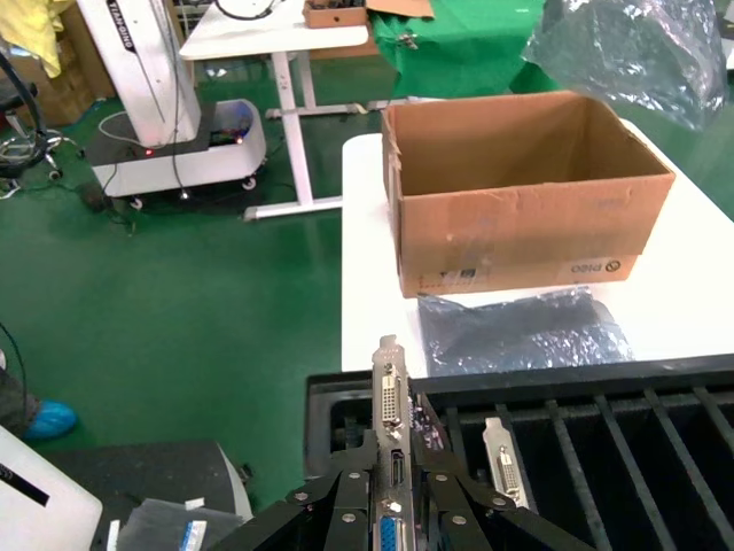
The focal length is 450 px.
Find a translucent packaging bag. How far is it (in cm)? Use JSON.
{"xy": [564, 327], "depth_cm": 53.0}
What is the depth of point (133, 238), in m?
1.900
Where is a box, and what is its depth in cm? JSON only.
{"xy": [516, 192], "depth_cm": 50.0}
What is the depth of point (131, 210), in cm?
204.5
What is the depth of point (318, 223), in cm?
189.7
